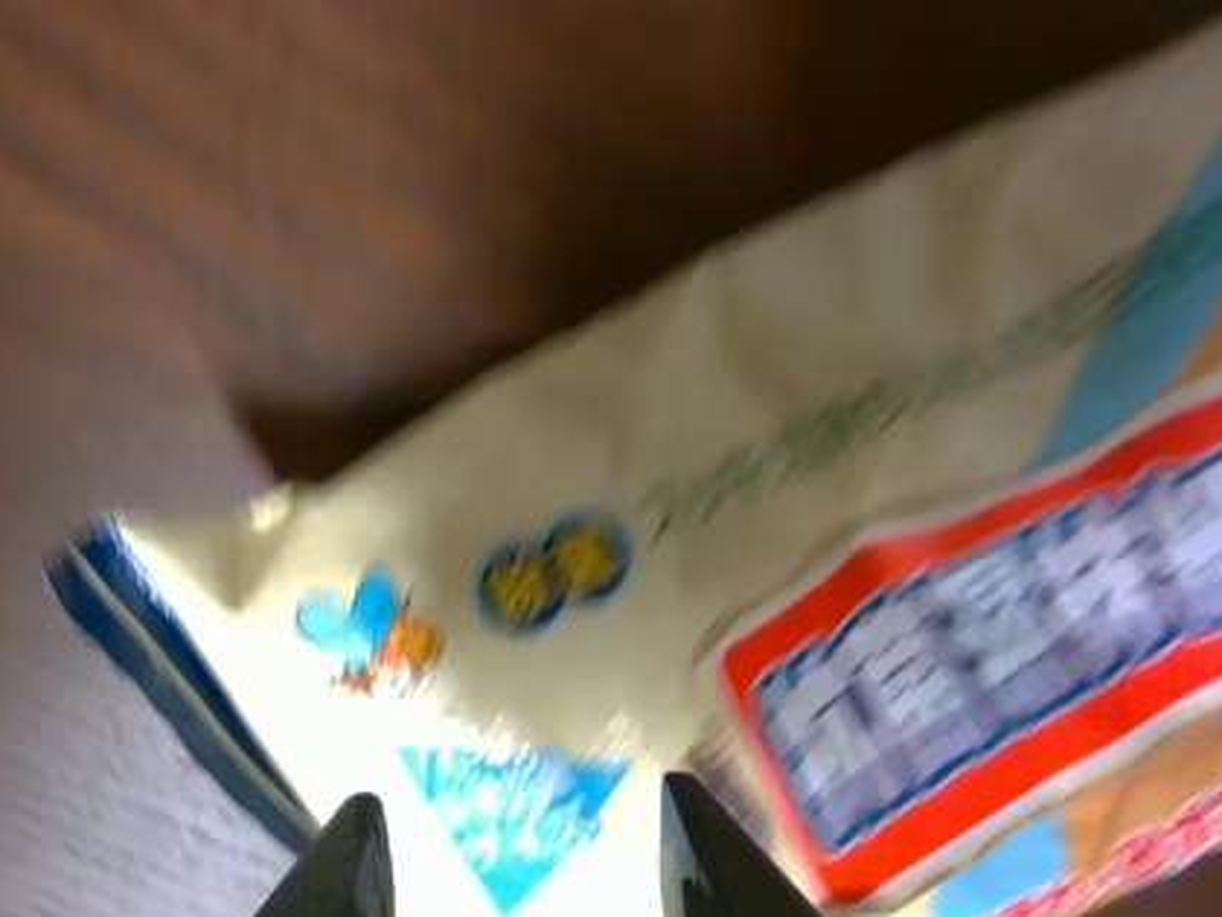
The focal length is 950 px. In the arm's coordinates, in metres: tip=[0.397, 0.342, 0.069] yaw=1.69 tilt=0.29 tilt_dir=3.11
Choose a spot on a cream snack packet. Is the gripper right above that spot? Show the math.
Cream snack packet: at (923, 537)
Spot straight below the gripper: (485, 717)
Gap right in the image ≈ 0.063 m
Gap up in the image ≈ 0.026 m
Image right, in the arm's axes = (cos(yaw), sin(yaw)) = (cos(1.69), sin(1.69)) = (-0.119, 0.993)
Image up, in the arm's axes = (-sin(yaw), cos(yaw)) = (-0.993, -0.119)
Move = gap right * image right + gap up * image up = 0.063 * (-0.119, 0.993) + 0.026 * (-0.993, -0.119) = (-0.033, 0.059) m
Goal = tip + move = (0.397, 0.342) + (-0.033, 0.059) = (0.364, 0.401) m
Distance to move = sqrt((-0.033)^2 + 0.059^2) = 0.068 m
Lined up (within 0.02 m)? 0.068 >= 0.02, so no
